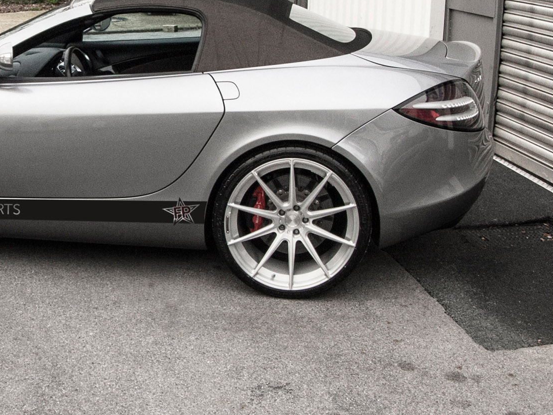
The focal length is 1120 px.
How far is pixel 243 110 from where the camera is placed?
201 inches

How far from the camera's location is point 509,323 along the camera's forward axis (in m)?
5.01

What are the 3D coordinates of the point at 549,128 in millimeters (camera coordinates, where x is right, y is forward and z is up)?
(1692, 7313, 503)

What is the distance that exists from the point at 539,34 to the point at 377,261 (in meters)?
2.37

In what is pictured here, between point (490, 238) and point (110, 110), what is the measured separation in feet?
7.29

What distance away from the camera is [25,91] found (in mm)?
5343

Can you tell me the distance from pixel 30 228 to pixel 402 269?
73.2 inches

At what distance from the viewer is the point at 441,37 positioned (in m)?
8.88

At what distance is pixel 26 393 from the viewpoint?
4165 millimetres

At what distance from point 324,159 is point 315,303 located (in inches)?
26.2

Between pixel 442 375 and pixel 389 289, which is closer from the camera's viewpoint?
pixel 442 375

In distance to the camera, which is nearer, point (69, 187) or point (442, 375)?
point (442, 375)

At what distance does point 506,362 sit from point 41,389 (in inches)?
72.2

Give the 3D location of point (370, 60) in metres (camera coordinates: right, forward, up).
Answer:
(0.43, 5.30, 0.69)

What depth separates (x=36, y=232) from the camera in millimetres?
5450

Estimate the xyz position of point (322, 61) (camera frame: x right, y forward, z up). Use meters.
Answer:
(0.21, 5.26, 0.68)

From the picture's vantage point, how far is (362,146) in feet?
16.5

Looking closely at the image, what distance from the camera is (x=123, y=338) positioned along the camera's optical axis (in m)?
4.74

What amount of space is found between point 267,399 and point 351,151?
52.2 inches

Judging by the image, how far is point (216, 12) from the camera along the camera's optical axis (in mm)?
5349
